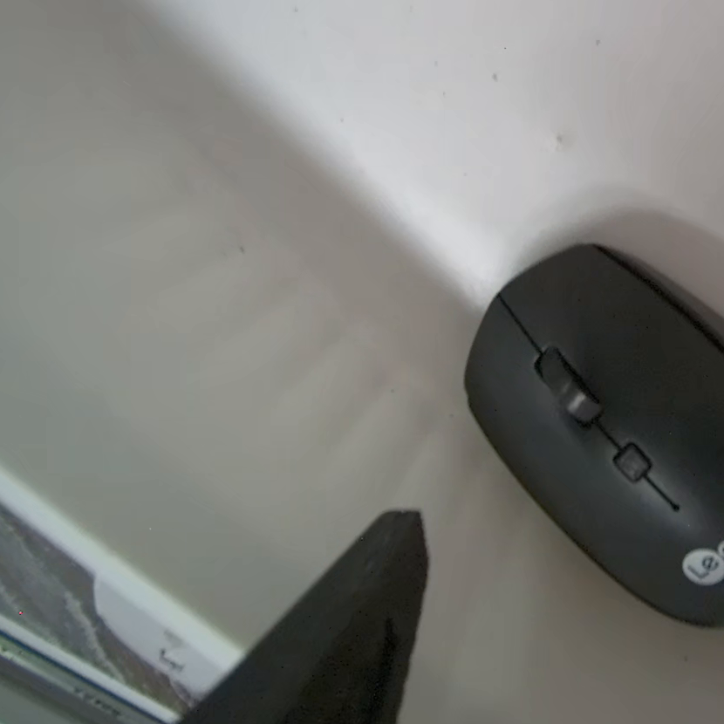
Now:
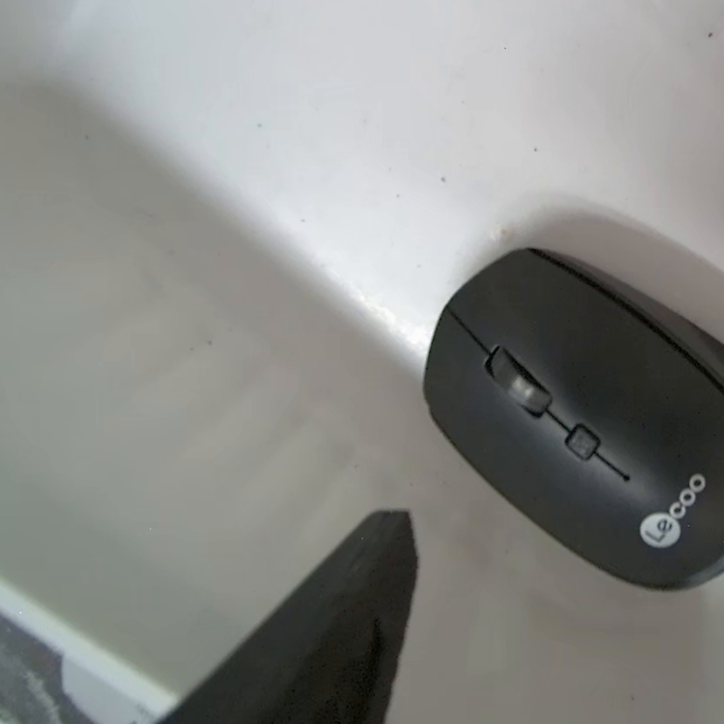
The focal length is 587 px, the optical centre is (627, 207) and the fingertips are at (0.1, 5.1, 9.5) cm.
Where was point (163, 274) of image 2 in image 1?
[193, 173]
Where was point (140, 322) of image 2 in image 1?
[166, 222]
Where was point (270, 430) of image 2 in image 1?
[304, 348]
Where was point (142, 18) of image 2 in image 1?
out of view
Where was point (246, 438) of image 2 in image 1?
[277, 354]
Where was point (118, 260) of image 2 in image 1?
[145, 154]
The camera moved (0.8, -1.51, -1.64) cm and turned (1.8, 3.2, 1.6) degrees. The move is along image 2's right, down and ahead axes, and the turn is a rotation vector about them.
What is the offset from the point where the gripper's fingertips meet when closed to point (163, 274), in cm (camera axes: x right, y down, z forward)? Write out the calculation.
In image 1: (193, 173)
Lens distortion: small, but non-square pixels can throw off triangulation
Estimated depth ≈ 14.4 cm
Right of the camera = (x − centre x) × depth / focal length = (163 − 627) × 14.4 / 587 = -11.4 cm
Down from the camera = (y − centre y) × depth / focal length = (274 − 207) × 14.4 / 587 = 1.6 cm
From the fingertips = (right, down, depth) − fingertips = (-11.4, 1.6, 14.4) − (0.1, 5.1, 9.5) = (-11.5, -3.5, 4.9) cm
Between the fingers? no
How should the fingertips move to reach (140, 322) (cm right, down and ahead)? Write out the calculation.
In image 1: (166, 222)
Lens distortion: small, but non-square pixels can throw off triangulation
Estimated depth ≈ 13.6 cm
Right of the camera ≈ -11.3 cm
Down from the camera ≈ 2.5 cm
From the fingertips = (right, down, depth) − fingertips = (-11.3, 2.5, 13.6) − (0.1, 5.1, 9.5) = (-11.4, -2.6, 4.1) cm
Between the fingers? no
